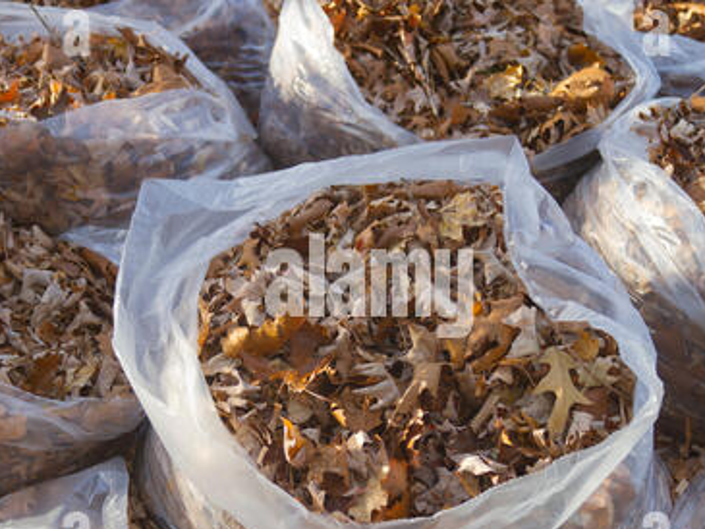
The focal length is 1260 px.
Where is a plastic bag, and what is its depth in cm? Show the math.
Pixel: (269, 504)
Edge pixels: (118, 319), (648, 431)
Size in the image = √((648 - 118)² + (431 - 319)²) = 542 px
Physical size ≈ 55.9 cm
Distance = focal length × physical size / size in the image = 1260 × 55.9 / 542 = 130.0 cm
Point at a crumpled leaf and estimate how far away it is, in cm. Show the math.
Pixel: (559, 389)
Edge pixels: (557, 348), (561, 433)
Size in the image = √((561 - 557)² + (433 - 348)²) = 85 px
Physical size ≈ 8.5 cm
Distance = focal length × physical size / size in the image = 1260 × 8.5 / 85 = 126.0 cm
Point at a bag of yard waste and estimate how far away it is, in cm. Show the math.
Pixel: (385, 381)
Edge pixels: (118, 307), (648, 435)
Size in the image = √((648 - 118)² + (435 - 307)²) = 545 px
Physical size ≈ 55.4 cm
Distance = focal length × physical size / size in the image = 1260 × 55.4 / 545 = 128.1 cm
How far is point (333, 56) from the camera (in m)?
1.628
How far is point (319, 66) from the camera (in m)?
1.645
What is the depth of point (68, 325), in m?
1.492
